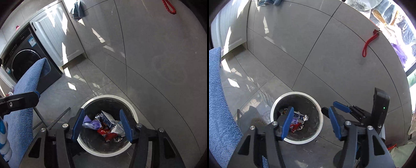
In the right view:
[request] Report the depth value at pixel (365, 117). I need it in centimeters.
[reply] approx. 16 cm
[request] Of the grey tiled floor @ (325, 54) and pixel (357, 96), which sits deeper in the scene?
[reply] pixel (357, 96)
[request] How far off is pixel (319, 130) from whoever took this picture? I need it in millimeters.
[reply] approx. 335 mm
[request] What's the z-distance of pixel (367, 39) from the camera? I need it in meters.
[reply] approx. 0.19 m
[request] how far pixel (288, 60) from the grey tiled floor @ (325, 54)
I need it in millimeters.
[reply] approx. 253 mm
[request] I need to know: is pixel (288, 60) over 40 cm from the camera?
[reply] yes
